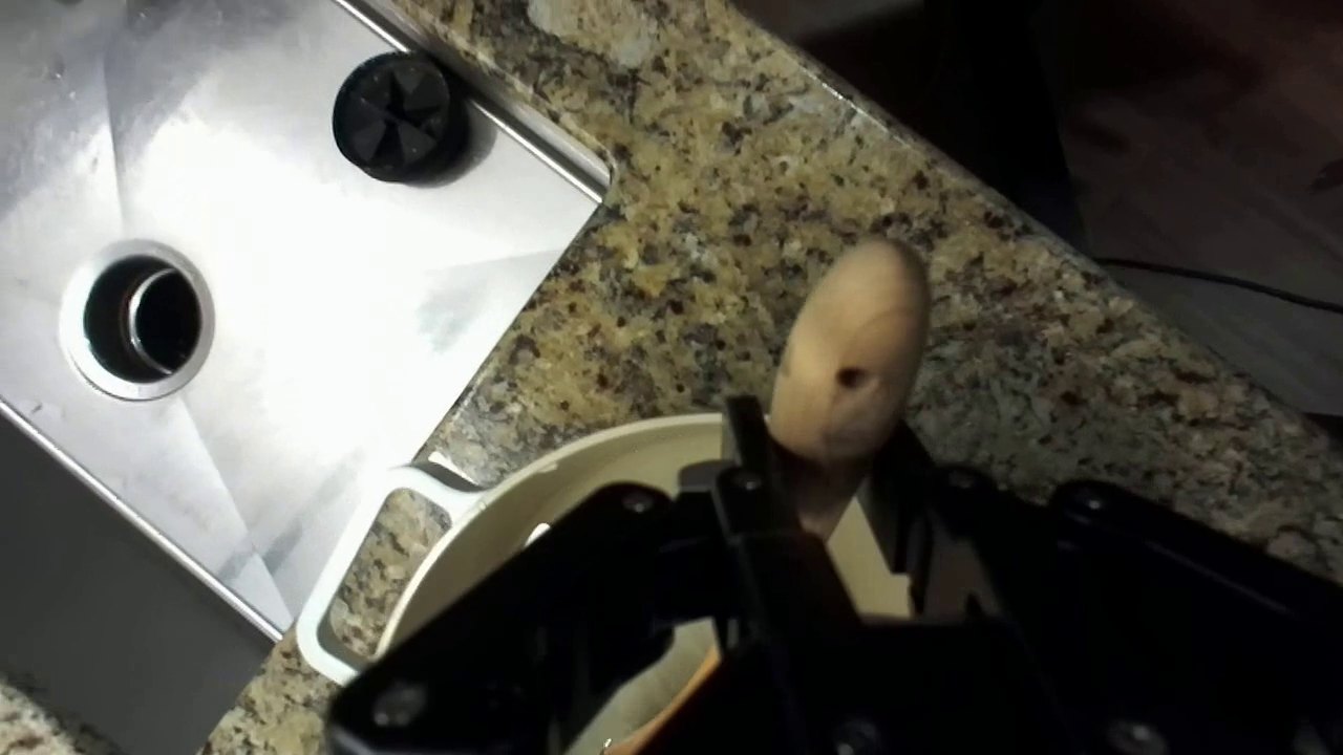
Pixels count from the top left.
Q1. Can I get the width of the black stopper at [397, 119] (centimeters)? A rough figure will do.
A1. 9 centimeters

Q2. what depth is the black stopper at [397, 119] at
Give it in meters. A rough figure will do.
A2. 0.49 meters

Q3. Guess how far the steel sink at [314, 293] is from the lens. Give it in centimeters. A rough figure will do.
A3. 54 centimeters

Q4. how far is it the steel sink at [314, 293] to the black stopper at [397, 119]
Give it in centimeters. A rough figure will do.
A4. 14 centimeters

